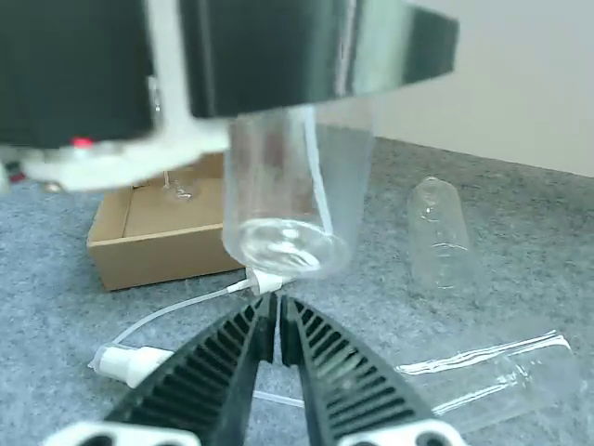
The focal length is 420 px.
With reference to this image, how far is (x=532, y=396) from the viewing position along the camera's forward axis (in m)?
0.216

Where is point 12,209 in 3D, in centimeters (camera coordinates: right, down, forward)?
(-26.6, -1.2, 37.7)

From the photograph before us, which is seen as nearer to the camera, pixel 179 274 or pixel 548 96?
pixel 179 274

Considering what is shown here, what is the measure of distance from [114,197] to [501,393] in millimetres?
300

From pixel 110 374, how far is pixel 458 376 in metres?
0.187

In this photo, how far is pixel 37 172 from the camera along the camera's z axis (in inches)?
2.75

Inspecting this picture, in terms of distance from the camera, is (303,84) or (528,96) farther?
(528,96)

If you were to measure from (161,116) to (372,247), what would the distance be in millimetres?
258

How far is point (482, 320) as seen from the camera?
0.842 ft

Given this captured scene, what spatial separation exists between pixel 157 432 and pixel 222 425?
0.013 metres

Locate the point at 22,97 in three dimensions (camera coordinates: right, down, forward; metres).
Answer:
(-0.042, -0.019, 0.062)

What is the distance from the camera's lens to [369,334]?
25.1cm

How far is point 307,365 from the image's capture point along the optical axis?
0.317ft

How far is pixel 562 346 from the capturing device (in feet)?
0.787

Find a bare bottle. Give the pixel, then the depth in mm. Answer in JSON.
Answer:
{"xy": [436, 237], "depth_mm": 318}

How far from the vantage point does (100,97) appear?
0.067 metres

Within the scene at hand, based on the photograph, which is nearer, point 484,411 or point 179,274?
point 484,411

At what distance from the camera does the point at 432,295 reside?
0.905ft
